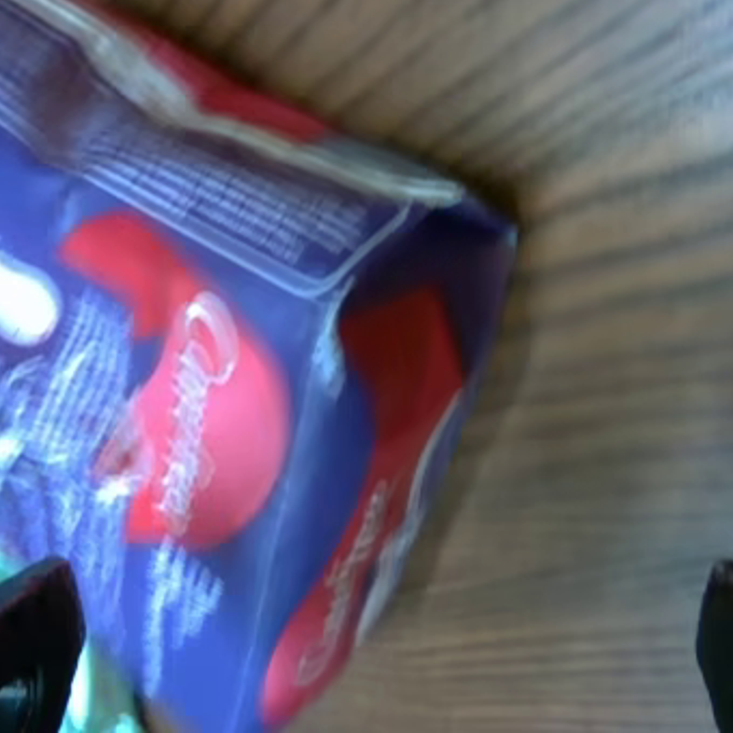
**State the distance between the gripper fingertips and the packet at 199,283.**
5.1 cm

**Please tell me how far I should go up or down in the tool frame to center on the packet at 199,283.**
up: 3.7 cm

